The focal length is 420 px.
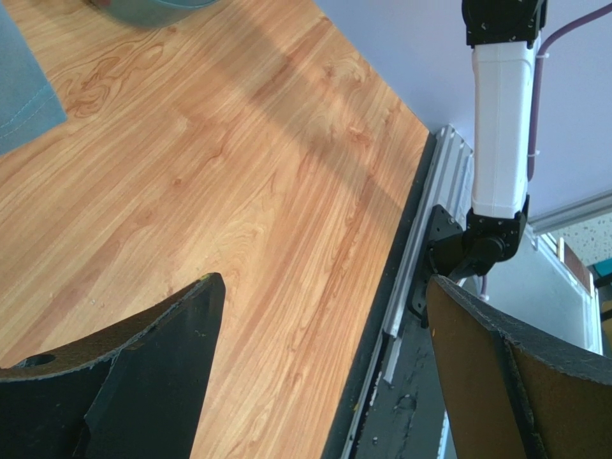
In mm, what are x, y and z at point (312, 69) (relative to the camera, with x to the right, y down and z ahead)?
(10, -226, 584)

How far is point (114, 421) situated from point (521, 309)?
0.76 m

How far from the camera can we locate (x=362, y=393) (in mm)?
450

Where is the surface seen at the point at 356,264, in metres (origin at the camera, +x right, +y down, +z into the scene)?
(0.062, 0.043, 0.509)

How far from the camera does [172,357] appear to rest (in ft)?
0.33

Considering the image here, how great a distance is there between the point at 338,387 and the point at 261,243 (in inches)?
6.79

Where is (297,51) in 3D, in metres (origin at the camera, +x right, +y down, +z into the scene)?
(-0.011, -0.247, 0.577)

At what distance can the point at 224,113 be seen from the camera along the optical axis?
464 millimetres

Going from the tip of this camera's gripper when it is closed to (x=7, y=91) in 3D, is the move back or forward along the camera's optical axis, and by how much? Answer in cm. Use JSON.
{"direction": "forward", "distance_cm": 3.3}

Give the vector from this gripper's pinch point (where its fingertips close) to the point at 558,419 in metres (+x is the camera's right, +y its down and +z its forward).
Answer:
(0.033, 0.010, -0.086)

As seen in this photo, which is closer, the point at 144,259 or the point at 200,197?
the point at 144,259

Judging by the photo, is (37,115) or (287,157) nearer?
(37,115)

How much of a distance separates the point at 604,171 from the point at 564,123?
126 mm

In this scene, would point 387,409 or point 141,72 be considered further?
point 387,409

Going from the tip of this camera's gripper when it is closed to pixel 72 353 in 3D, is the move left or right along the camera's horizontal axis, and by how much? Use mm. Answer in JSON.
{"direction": "left", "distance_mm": 51}

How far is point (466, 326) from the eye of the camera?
105 millimetres

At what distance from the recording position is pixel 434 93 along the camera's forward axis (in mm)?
717

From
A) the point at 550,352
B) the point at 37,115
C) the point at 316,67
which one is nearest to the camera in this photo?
the point at 550,352

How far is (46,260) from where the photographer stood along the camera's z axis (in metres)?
0.32

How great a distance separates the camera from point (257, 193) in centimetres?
45.4

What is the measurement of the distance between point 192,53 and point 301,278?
27.6 cm

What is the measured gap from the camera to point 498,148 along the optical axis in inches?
17.18

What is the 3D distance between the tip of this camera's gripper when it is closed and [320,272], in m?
0.32

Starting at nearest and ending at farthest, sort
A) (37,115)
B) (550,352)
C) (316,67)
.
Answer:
(550,352) < (37,115) < (316,67)

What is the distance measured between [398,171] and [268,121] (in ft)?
0.76

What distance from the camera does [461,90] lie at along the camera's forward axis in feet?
2.29
